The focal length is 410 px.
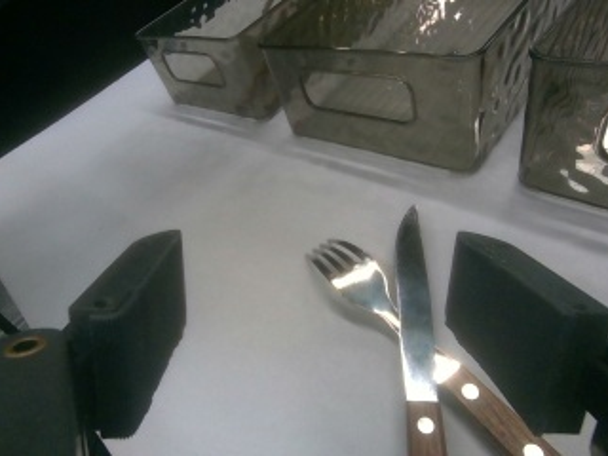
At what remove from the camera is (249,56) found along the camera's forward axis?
32.1 cm

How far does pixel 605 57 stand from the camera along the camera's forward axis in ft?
0.90

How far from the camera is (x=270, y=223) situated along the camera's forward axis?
27.3 cm

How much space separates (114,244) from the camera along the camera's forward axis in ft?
0.99

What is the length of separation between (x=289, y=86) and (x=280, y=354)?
0.18m

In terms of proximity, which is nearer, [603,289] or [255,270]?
[603,289]

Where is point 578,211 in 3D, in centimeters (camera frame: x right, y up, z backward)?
(13.8, 0.8, -21.6)

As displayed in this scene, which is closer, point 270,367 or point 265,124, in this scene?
point 270,367

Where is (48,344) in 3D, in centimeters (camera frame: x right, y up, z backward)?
(-4.0, -1.8, -6.2)

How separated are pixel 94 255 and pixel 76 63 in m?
0.59

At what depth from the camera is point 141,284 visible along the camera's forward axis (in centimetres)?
7.4

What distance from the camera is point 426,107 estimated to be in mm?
233

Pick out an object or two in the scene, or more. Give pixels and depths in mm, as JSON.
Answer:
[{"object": "wood-handled steel knife", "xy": [417, 314], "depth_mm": 191}]

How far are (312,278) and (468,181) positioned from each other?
0.11m

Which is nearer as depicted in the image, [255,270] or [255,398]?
[255,398]

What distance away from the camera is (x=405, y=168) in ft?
0.90

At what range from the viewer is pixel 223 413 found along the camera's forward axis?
19.2 cm

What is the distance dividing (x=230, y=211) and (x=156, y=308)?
0.705 feet
